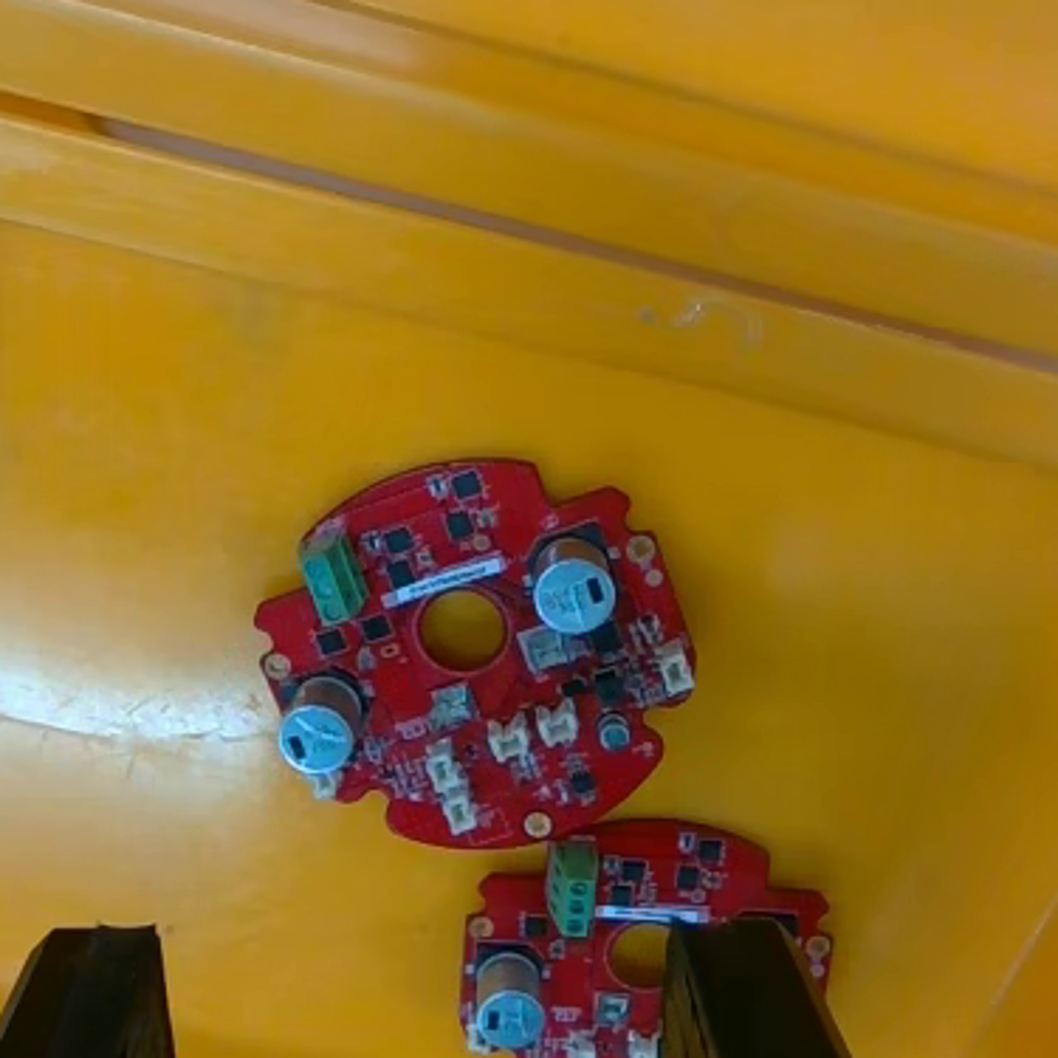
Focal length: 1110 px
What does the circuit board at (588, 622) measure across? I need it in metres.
0.092 m

